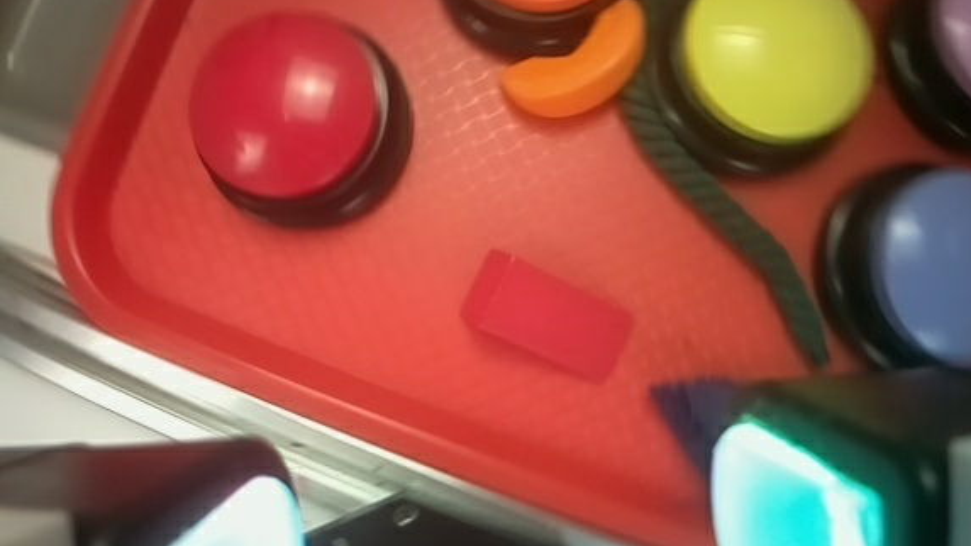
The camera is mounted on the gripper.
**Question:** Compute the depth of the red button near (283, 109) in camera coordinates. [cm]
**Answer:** 19.7 centimetres

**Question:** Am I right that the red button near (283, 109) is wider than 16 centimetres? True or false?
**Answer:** false

